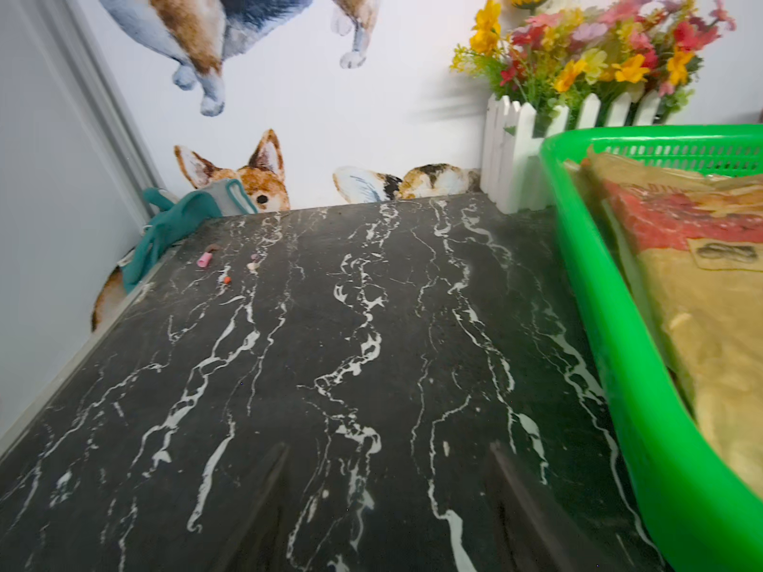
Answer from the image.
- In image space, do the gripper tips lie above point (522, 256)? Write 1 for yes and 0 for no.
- 0
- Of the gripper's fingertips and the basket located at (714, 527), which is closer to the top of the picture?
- the gripper's fingertips
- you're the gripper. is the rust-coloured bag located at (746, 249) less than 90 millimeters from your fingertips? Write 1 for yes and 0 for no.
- 0
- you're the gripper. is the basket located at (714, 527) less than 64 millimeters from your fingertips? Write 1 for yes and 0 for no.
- 0
